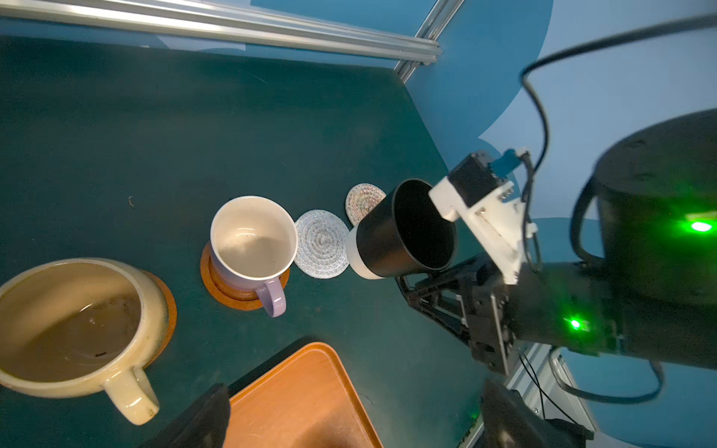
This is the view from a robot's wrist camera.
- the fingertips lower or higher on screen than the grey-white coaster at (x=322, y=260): lower
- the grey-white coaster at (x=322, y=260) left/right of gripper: left
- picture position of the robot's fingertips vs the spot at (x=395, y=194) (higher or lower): lower
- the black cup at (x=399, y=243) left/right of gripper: right
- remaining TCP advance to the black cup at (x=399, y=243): 0.15 metres
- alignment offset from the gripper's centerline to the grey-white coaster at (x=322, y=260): left: 0.04 metres, down: 0.10 metres
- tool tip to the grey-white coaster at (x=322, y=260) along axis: 0.27 metres
